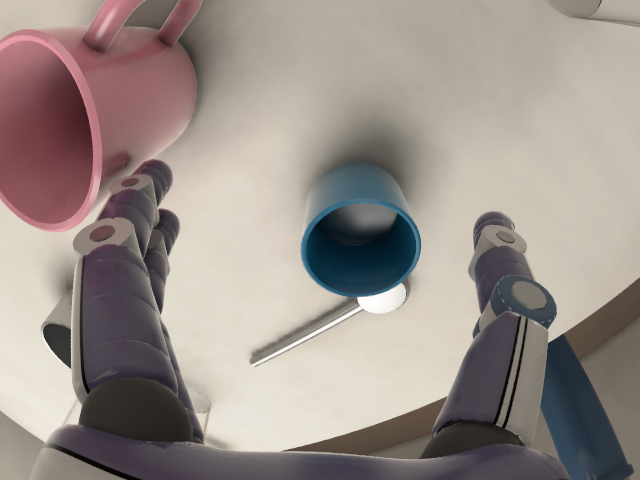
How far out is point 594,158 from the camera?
6.67 inches

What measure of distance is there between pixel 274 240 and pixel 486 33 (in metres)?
0.185

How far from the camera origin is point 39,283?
0.844ft

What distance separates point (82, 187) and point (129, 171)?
38 mm

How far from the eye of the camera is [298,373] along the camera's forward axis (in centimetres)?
30.2

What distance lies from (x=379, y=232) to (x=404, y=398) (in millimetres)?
227

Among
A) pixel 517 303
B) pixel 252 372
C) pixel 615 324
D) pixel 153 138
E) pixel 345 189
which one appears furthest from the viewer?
pixel 615 324

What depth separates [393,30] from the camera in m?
0.142

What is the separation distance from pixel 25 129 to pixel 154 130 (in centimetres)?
7.6

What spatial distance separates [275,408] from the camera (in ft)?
1.143

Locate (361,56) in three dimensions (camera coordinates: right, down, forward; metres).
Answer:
(0.022, -0.096, 0.151)

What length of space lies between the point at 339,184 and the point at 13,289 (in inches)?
16.13

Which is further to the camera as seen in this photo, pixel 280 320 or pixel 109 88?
pixel 280 320

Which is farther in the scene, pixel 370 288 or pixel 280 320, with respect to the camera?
pixel 280 320

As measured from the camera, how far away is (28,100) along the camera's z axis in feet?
0.336

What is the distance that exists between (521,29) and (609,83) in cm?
8.2

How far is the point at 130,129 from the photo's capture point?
0.100 m

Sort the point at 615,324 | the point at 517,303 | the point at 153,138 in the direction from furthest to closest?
1. the point at 615,324
2. the point at 153,138
3. the point at 517,303

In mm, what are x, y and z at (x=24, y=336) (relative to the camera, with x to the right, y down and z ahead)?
(-438, 143, 325)

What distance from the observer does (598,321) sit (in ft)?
4.331

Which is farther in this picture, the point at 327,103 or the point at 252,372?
the point at 252,372

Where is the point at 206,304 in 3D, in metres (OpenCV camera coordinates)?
(-0.094, 0.053, 0.254)

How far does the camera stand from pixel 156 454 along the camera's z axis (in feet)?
0.098
